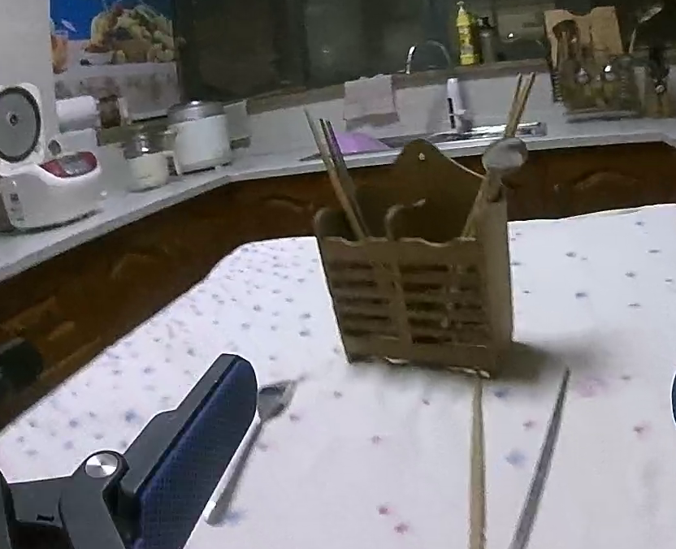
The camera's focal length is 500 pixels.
camera-nearest of the surface at <398, 196> and the surface at <643, 15>	the surface at <398, 196>
the surface at <661, 196> z-depth	120 centimeters
closest between the surface at <357, 209> and the surface at <110, 175>	the surface at <357, 209>
the surface at <97, 403> depth from viewpoint	45 centimeters
straight-line distance the surface at <357, 209> to the surface at <643, 15>	188 centimeters
measured depth of the surface at <353, 61>	213 centimeters
point-to-point distance the surface at <398, 196>–the surface at <661, 196>	116 centimeters
